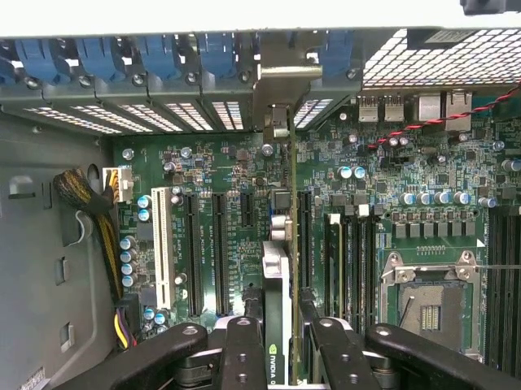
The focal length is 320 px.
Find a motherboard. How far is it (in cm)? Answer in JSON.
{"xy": [396, 231], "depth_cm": 23.1}
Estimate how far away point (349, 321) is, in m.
0.24
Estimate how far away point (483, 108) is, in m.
0.16
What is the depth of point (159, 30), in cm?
8.1
